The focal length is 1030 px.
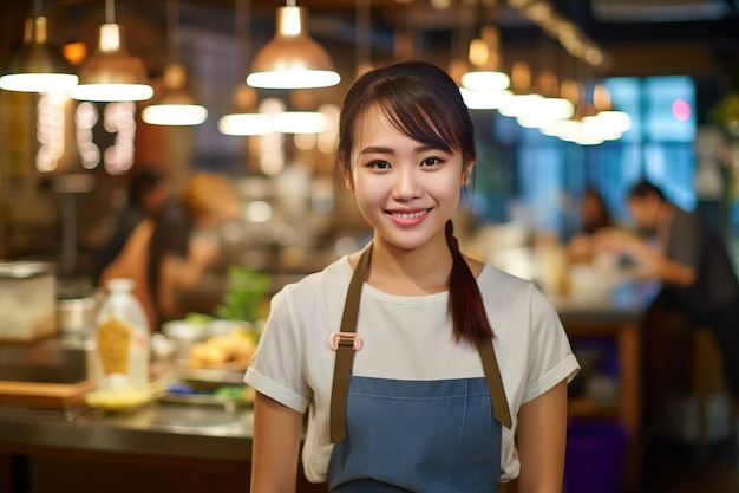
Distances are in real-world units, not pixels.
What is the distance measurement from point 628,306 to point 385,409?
4.75 m

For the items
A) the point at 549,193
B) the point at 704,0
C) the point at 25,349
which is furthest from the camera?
the point at 549,193

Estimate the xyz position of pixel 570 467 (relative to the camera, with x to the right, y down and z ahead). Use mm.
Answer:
(1145, 1256, 5887)

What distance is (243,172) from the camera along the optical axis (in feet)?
41.1

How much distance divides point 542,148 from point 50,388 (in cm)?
1379

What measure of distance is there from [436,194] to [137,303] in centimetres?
192

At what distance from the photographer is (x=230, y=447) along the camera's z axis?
3.26 m

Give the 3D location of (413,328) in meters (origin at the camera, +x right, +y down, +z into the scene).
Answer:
(0.10, 0.18, 2.25)

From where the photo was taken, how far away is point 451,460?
2240 millimetres

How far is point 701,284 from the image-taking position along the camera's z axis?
7.92 meters

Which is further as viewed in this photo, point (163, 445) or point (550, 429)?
point (163, 445)

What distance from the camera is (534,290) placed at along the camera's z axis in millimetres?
2334

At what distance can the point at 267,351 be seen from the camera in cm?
232

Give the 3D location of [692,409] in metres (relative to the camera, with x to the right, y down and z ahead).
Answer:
(2.50, 1.26, 8.01)

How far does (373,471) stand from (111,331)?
1718 millimetres

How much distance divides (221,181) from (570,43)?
363cm

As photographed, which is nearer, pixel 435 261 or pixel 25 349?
pixel 435 261

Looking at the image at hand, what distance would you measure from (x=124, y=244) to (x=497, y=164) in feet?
35.1

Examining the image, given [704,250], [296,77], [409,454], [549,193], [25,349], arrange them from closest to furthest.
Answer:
1. [409,454]
2. [296,77]
3. [25,349]
4. [704,250]
5. [549,193]

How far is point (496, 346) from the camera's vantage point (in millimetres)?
2268

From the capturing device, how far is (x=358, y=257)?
7.86 ft

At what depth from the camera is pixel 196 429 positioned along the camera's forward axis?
3.32 m
